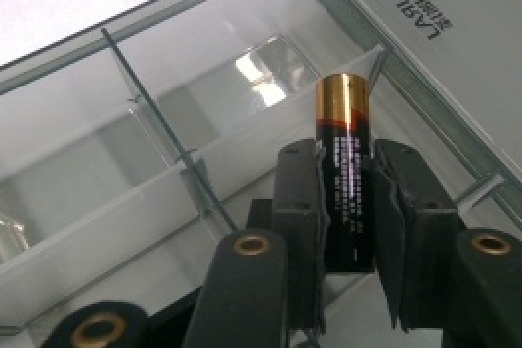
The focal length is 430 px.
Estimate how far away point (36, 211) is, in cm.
13.8
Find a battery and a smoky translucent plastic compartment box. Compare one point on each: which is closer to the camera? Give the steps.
Battery: at (344, 150), depth: about 9.3 cm
Smoky translucent plastic compartment box: at (80, 168), depth: about 14.5 cm
Depths: 9.3 < 14.5
Closer: battery
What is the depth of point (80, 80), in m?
0.128
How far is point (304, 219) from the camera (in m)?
0.074
